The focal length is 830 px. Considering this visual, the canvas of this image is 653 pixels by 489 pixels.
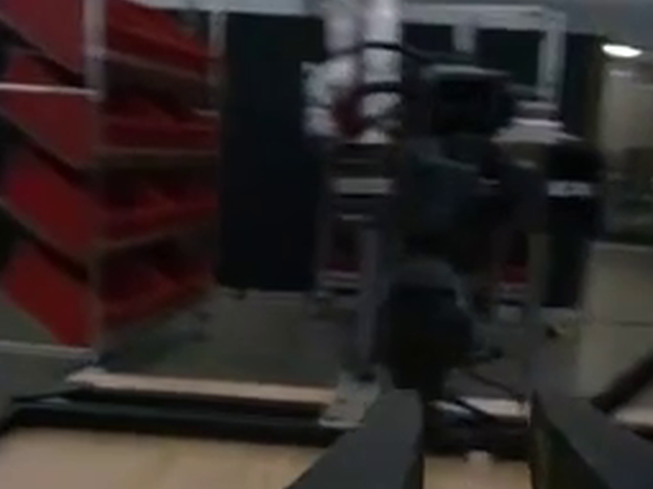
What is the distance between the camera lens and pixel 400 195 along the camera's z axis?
523 mm

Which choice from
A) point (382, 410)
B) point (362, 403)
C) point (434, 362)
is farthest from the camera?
point (362, 403)

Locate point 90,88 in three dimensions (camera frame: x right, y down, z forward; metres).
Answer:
(-0.842, -0.561, 3.127)

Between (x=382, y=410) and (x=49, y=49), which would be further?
(x=49, y=49)

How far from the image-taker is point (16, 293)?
318.5 centimetres

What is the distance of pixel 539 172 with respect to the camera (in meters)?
0.53

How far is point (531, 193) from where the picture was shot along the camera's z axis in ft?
1.74

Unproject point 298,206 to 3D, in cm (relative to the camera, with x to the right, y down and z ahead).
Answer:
(-13.6, -19.5, 437.9)

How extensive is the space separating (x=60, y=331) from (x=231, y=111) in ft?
5.54

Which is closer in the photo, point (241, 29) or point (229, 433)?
point (229, 433)

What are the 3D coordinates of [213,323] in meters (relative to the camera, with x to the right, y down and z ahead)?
(-0.527, 0.383, 4.021)

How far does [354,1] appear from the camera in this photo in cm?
281.0

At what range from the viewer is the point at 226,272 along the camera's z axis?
443.5 centimetres

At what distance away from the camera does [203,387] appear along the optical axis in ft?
2.91

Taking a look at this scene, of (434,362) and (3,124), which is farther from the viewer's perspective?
(3,124)

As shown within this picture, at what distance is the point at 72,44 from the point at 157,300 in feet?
3.53

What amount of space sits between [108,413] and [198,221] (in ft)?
10.47

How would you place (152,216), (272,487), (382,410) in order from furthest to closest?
1. (152,216)
2. (272,487)
3. (382,410)

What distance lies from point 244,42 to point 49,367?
198.4 centimetres

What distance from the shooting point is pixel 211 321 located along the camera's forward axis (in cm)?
408.0

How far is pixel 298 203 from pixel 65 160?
4.815 feet

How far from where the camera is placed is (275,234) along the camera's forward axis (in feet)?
14.43

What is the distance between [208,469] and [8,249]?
2783mm
